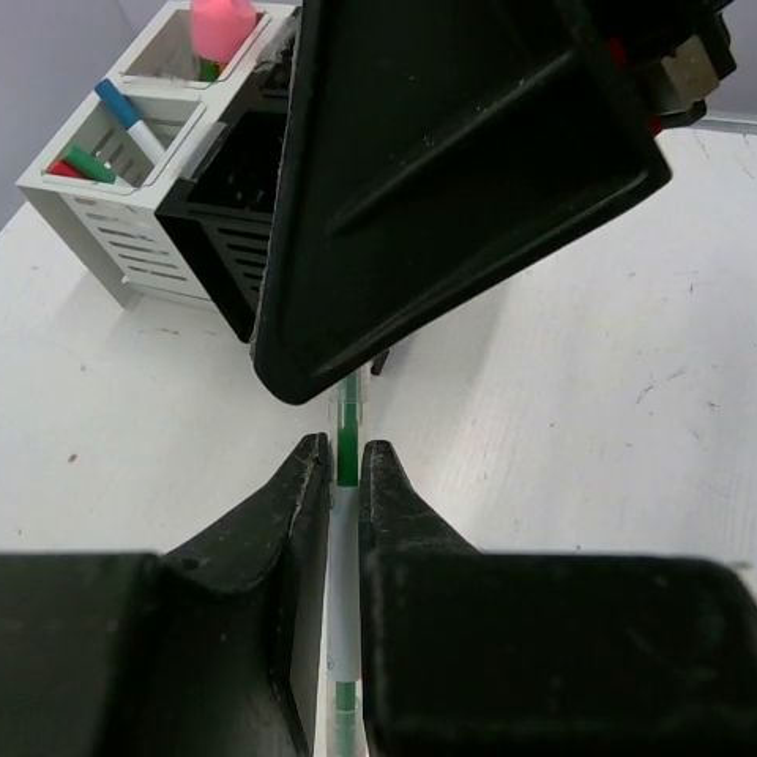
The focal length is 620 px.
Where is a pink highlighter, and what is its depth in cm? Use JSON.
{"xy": [223, 24], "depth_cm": 38.5}
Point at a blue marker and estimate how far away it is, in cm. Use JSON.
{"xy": [122, 109], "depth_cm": 38.7}
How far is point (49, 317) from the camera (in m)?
0.490
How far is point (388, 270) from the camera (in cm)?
11.3
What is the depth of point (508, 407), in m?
0.377
